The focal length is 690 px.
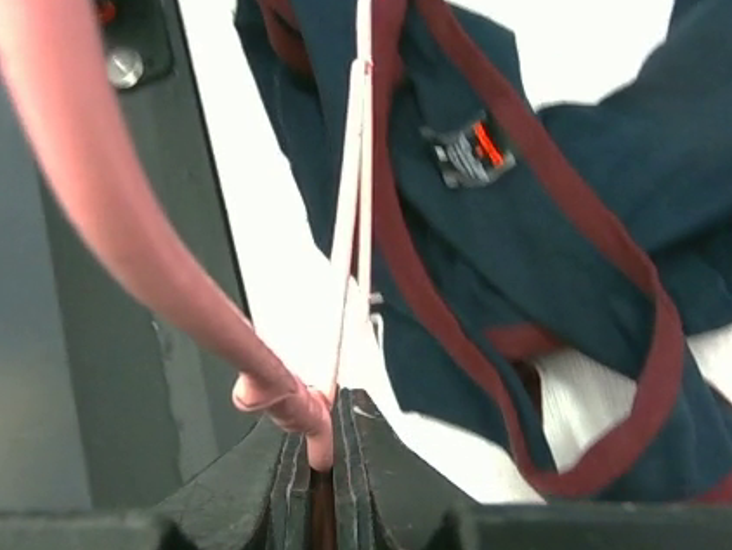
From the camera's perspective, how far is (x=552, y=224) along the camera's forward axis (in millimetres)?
327

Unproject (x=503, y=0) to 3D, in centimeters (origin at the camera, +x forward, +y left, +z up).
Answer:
(44.7, -8.7, 17.4)

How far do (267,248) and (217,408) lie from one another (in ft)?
0.352

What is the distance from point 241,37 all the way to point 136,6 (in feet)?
0.323

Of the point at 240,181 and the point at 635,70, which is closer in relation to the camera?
the point at 635,70

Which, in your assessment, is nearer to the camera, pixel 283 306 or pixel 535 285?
pixel 535 285

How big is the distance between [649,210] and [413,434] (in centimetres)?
17.6

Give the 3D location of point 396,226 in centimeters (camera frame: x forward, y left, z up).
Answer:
(34.4, -1.5, 2.4)

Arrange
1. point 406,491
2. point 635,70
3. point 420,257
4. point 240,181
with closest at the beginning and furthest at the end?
point 406,491 < point 420,257 < point 635,70 < point 240,181

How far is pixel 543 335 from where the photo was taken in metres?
0.330

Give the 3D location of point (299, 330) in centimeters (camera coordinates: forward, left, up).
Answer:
(42.7, 4.2, -3.5)

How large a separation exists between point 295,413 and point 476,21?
14.38 inches

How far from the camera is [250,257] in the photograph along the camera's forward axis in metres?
0.444

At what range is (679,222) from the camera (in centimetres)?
33.7

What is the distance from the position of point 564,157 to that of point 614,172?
0.108ft

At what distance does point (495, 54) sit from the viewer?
0.388 metres

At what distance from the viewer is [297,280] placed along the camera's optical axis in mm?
435

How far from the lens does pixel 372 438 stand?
10.6cm

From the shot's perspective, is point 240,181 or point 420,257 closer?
point 420,257

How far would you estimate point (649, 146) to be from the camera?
1.124 feet

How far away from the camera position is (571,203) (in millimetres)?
324

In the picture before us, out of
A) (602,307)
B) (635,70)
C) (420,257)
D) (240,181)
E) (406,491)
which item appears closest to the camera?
(406,491)

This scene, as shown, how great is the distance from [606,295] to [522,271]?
39 millimetres
